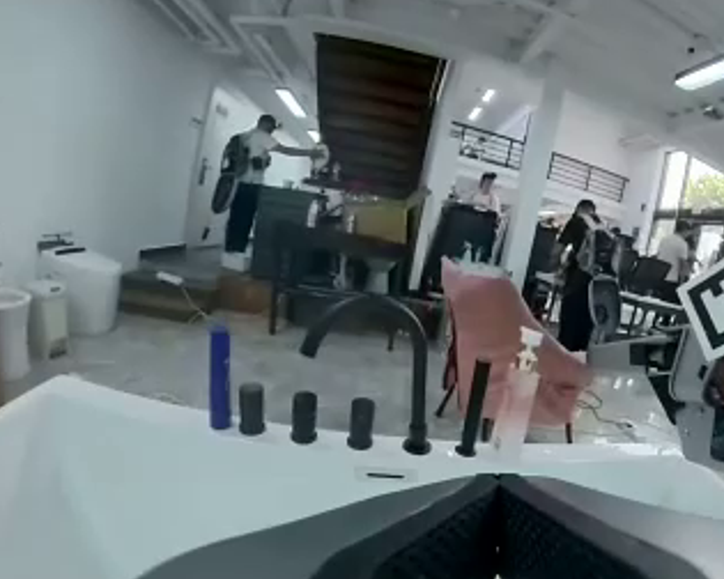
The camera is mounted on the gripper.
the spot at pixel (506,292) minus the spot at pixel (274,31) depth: -226 cm
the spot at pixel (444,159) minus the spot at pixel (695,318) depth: 329 cm
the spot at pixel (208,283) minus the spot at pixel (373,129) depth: -79 cm
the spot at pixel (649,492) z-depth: 50 cm
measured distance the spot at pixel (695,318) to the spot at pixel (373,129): 425 cm
